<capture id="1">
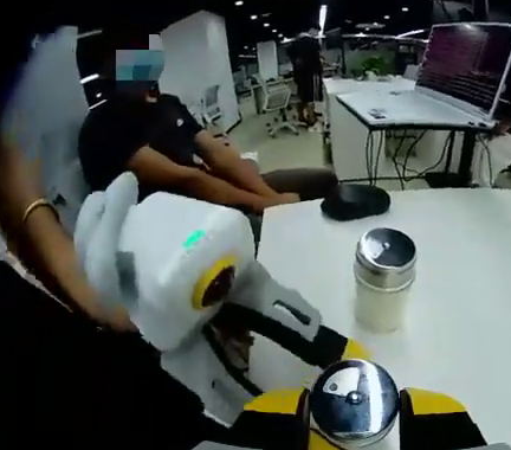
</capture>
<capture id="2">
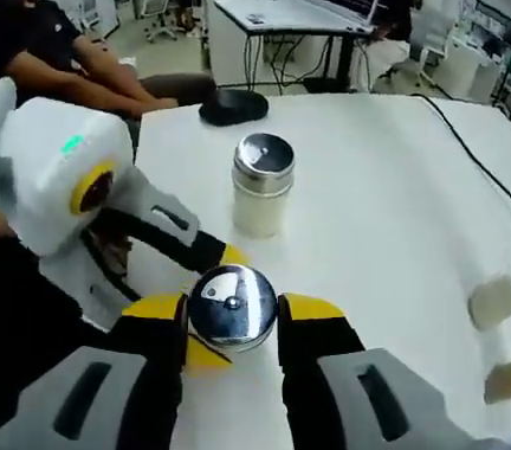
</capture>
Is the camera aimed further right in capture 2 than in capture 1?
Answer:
Yes
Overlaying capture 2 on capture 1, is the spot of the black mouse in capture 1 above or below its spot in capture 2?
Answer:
Below
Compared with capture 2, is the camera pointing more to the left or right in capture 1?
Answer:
Left
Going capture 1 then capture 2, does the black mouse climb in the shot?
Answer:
Yes
